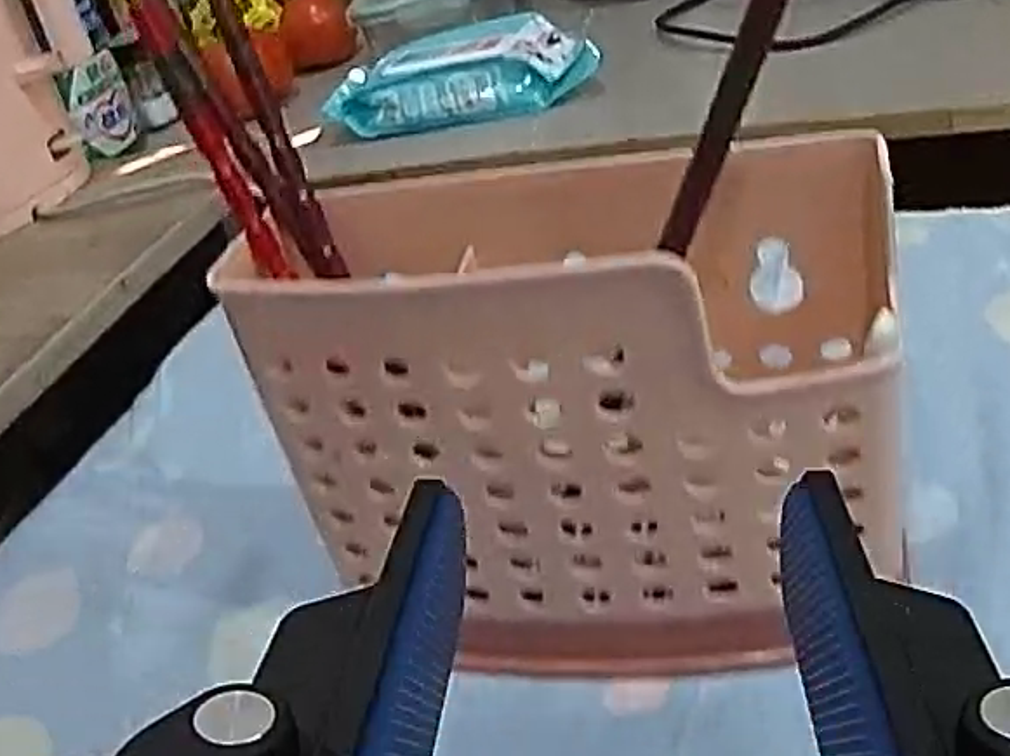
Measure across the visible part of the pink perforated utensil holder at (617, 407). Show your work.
Physical size ≈ 16.0 cm
Opposite edges: (543, 164), (597, 674)
Apparent size = √((597 − 543)² + (674 − 164)²) = 513 px
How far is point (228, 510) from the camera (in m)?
0.424
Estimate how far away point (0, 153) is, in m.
0.684
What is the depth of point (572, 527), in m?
0.302
